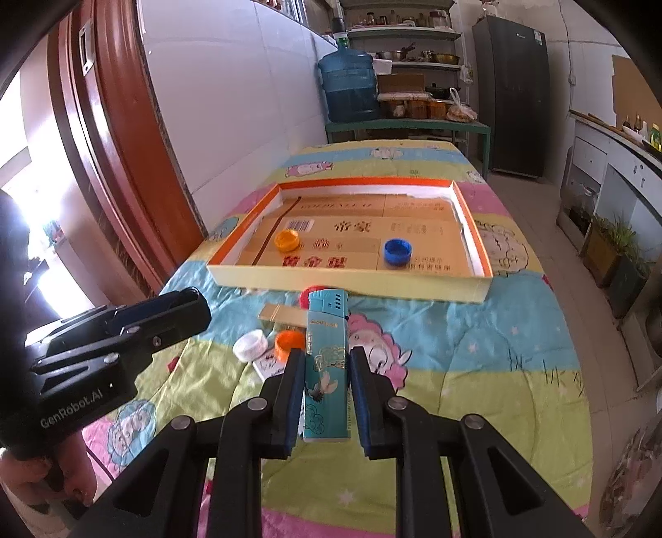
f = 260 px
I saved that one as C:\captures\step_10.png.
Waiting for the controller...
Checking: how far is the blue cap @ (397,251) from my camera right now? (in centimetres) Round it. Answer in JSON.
{"value_cm": 27}
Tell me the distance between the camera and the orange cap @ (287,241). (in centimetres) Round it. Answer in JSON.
{"value_cm": 32}
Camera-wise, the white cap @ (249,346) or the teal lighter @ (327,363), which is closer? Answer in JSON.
{"value": "teal lighter"}
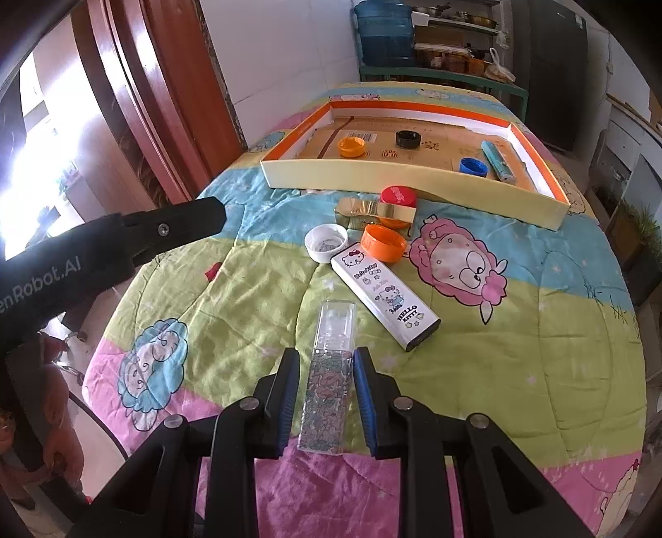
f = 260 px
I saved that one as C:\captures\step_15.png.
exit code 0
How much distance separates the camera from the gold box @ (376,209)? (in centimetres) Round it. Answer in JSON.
{"value_cm": 18}
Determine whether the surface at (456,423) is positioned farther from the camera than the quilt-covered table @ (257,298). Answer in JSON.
{"value": false}
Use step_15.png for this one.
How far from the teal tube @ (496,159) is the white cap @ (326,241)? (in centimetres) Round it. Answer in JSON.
{"value_cm": 22}
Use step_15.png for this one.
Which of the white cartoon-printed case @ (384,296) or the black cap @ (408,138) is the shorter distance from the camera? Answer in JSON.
{"value": "white cartoon-printed case"}
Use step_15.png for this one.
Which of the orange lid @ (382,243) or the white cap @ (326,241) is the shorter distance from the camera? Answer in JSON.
{"value": "orange lid"}
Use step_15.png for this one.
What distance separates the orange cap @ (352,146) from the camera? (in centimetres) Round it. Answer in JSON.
{"value_cm": 26}
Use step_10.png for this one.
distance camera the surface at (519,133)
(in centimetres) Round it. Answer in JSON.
{"value_cm": 135}
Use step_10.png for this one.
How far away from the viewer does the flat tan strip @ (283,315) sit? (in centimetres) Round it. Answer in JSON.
{"value_cm": 22}
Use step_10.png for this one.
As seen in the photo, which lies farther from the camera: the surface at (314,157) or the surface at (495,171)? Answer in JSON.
{"value": "surface at (495,171)"}
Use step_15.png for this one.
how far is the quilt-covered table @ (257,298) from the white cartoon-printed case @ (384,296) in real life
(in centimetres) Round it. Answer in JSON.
{"value_cm": 9}
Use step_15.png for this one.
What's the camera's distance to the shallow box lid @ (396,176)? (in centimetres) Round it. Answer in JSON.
{"value_cm": 19}
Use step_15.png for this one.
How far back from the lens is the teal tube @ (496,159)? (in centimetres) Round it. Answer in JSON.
{"value_cm": 21}
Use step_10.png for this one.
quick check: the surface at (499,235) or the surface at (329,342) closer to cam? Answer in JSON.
{"value": "surface at (329,342)"}
